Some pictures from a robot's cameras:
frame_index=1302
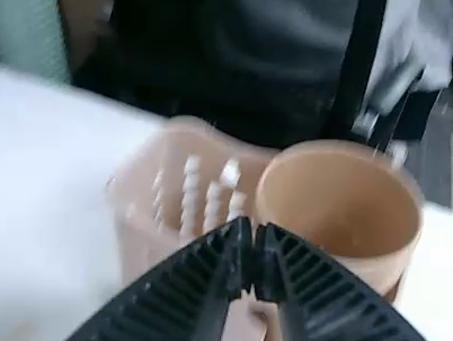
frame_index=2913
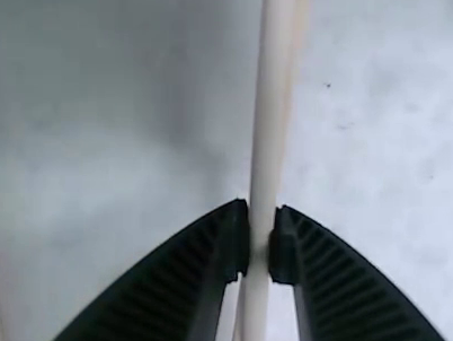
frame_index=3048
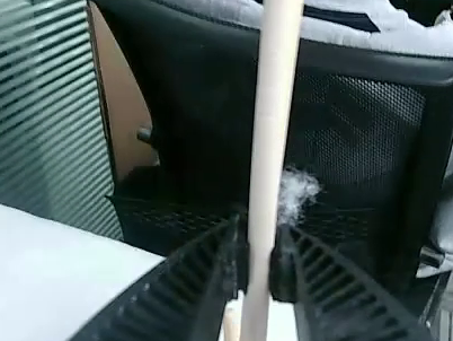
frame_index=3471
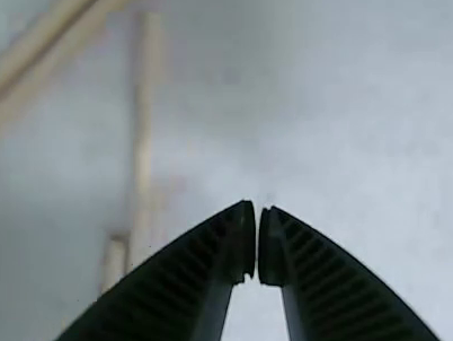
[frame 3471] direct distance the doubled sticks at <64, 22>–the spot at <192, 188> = 6 cm.
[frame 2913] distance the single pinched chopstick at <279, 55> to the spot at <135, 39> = 4 cm.
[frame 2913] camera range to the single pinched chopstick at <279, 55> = 12 cm.
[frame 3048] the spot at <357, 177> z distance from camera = 50 cm.
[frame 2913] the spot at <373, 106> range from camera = 14 cm.
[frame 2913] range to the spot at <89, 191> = 15 cm.
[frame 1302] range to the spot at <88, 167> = 51 cm.
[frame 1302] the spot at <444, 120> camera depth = 180 cm.
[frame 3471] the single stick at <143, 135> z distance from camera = 15 cm.
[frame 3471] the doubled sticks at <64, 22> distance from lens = 15 cm.
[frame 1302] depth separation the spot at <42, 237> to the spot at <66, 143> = 8 cm.
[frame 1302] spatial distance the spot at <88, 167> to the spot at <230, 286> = 42 cm.
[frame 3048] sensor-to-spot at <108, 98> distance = 94 cm.
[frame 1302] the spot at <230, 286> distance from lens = 12 cm.
